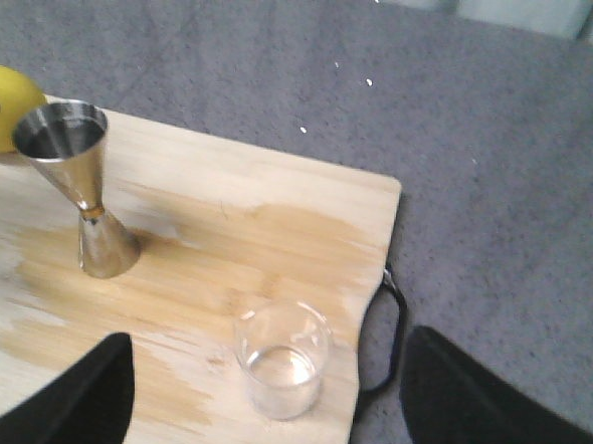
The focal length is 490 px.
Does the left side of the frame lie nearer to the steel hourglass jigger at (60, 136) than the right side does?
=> yes
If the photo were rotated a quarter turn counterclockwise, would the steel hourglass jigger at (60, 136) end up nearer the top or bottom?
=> bottom
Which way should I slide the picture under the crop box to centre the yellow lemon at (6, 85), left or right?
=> right
